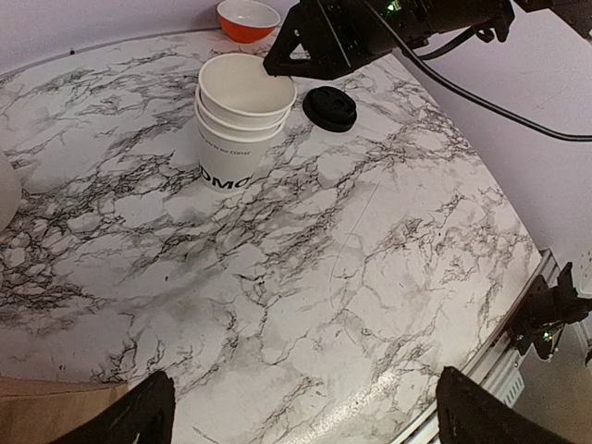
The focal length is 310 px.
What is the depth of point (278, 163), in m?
0.404
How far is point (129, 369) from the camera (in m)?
0.242
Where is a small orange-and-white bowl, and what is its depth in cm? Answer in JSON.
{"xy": [260, 18], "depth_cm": 50.8}
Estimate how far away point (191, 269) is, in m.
0.306
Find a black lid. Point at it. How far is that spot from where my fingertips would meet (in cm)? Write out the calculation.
Where the fingertips would meet: pixel (304, 390), depth ≈ 9.3 cm
Black lid: pixel (329, 108), depth ≈ 45.1 cm
Ahead = object depth - fingertip depth = 45.1 - 9.3 = 35.8 cm
Right of the fingertips ≈ 4.2 cm
Down from the fingertips ≈ -23.4 cm
Total distance = √(ahead² + right² + down²) = √(35.8² + 4.2² + (-23.4)²) = 43.0 cm
